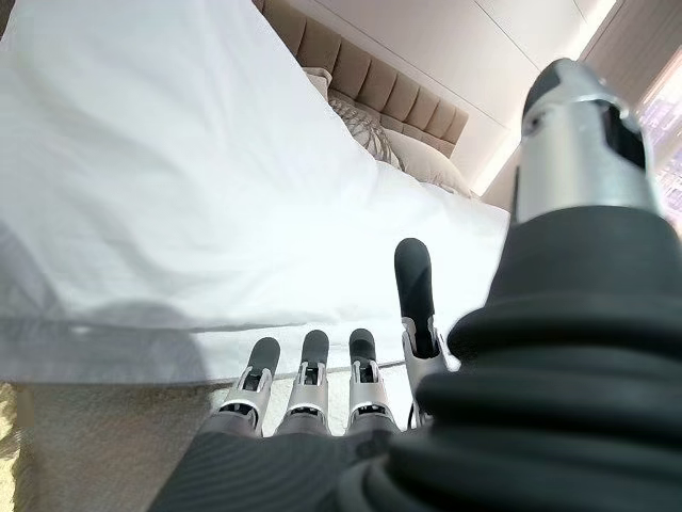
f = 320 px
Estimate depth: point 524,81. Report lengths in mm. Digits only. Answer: 2235
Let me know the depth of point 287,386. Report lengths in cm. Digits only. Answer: 28.6
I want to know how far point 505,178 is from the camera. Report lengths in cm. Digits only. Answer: 276.5
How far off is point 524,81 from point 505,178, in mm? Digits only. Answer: 769
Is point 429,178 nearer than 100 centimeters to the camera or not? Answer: No.
